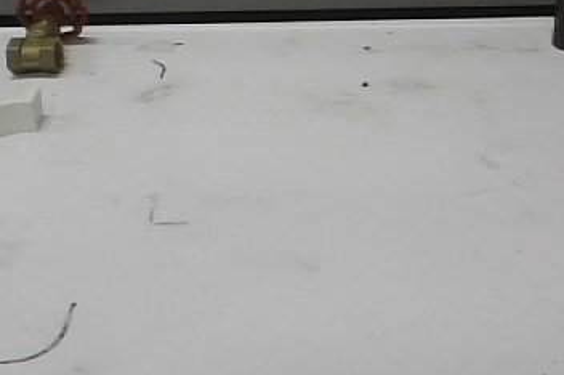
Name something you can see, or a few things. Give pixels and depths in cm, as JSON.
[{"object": "brass valve red handwheel", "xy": [50, 12], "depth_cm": 60.0}]
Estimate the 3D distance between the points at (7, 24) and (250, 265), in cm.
39.6
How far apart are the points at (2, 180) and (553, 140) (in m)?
0.323
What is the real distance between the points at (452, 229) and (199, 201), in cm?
13.5
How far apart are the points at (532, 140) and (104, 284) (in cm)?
26.2
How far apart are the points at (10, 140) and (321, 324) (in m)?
0.250
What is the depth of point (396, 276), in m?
0.364
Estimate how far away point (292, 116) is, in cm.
51.1
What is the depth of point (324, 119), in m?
0.508
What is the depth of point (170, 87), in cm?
55.3
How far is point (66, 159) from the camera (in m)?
0.463
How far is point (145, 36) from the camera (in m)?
0.637
